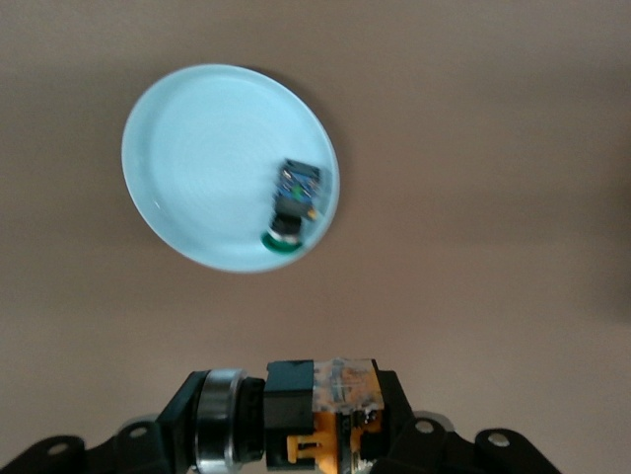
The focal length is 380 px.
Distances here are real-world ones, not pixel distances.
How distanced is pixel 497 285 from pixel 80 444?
0.382m

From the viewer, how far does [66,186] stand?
0.360 metres

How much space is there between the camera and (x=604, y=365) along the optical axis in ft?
1.444

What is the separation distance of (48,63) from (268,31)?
0.599 ft

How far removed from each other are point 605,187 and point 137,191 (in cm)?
41.9

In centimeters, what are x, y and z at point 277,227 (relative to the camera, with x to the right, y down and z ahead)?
(-3.6, -1.2, 33.8)

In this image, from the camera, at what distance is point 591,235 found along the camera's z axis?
0.359 meters

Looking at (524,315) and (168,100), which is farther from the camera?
(524,315)

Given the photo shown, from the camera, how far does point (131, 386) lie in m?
0.497

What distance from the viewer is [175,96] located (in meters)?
0.310

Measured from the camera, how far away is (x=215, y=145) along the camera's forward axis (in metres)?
0.331

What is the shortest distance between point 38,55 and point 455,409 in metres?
0.573

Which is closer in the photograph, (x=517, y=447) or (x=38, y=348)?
(x=517, y=447)

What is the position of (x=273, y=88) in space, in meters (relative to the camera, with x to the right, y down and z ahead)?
(-0.035, -0.120, 0.300)

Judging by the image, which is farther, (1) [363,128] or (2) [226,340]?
(2) [226,340]

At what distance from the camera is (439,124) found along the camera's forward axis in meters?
0.317

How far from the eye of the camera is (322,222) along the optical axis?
0.346 meters
